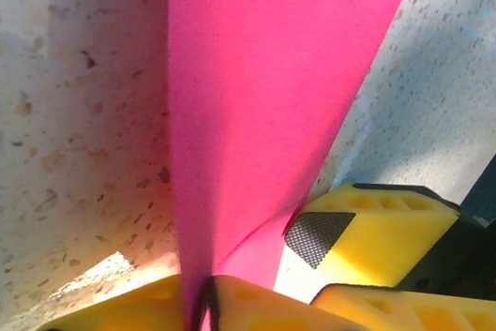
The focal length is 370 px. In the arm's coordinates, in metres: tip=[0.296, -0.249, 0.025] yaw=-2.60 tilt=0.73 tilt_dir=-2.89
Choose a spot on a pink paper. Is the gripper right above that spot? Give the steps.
Pink paper: at (273, 73)
Spot straight below the gripper: (167, 253)
Gap right in the image ≈ 0.033 m
Gap up in the image ≈ 0.045 m
Image right, in the arm's axes = (cos(yaw), sin(yaw)) = (cos(-2.60), sin(-2.60)) = (-0.857, -0.516)
Image up, in the arm's axes = (-sin(yaw), cos(yaw)) = (0.516, -0.857)
Move = gap right × image right + gap up × image up = 0.033 × (-0.857, -0.516) + 0.045 × (0.516, -0.857) = (-0.005, -0.056) m
Goal = tip + move = (0.296, -0.249) + (-0.005, -0.056) = (0.291, -0.305) m
Length of the move = √((-0.005)² + (-0.056)²) = 0.056 m
Lined up (within 0.02 m)? 0.056 ≥ 0.02, so no
